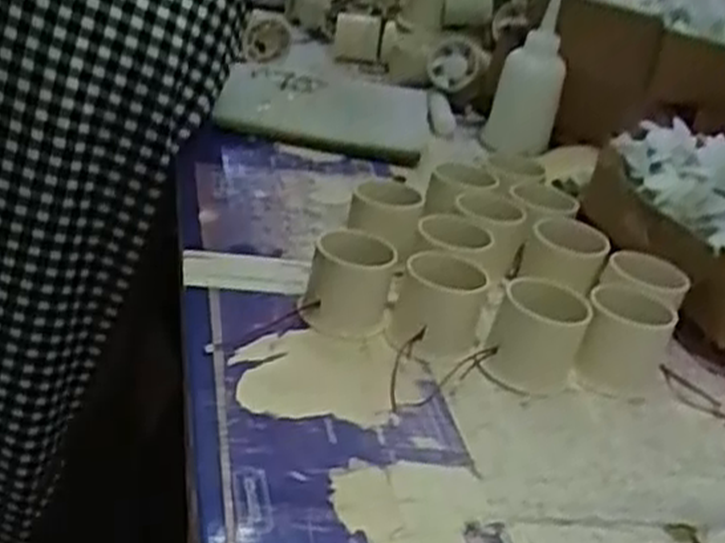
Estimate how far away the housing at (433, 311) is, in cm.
58.8
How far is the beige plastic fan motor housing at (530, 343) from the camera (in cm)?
57.4
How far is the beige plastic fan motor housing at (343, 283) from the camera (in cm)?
60.3
